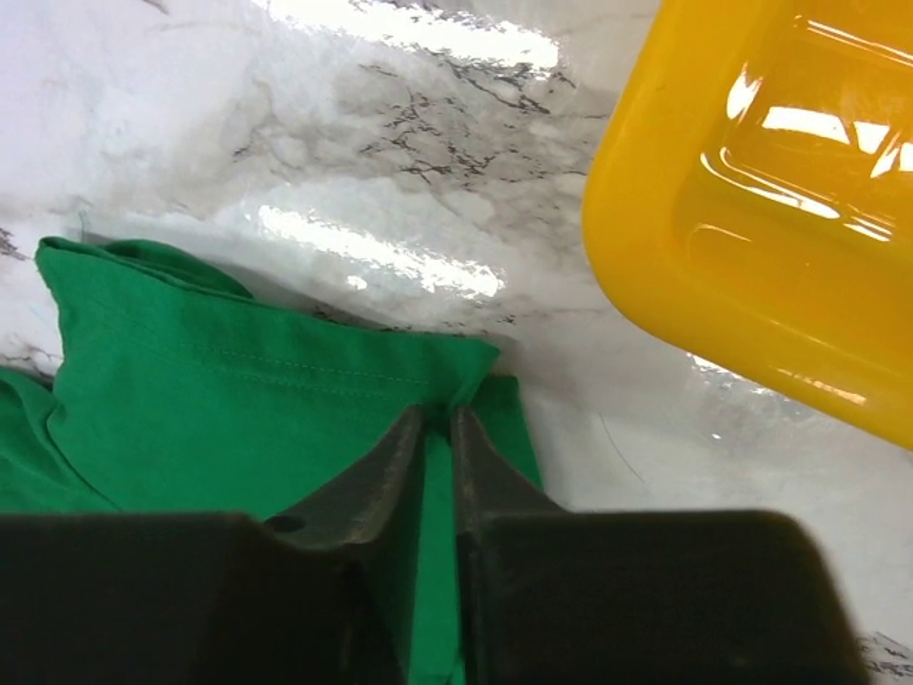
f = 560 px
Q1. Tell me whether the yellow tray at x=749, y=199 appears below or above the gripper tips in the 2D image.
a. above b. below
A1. a

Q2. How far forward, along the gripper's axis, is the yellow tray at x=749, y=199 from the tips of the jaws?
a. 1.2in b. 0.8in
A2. b

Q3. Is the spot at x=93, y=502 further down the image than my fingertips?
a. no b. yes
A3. b

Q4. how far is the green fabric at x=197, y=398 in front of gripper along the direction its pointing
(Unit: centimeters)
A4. 1.7cm

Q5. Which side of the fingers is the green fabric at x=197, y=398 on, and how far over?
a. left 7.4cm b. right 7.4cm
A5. a

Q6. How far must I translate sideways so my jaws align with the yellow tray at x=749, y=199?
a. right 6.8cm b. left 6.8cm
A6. a

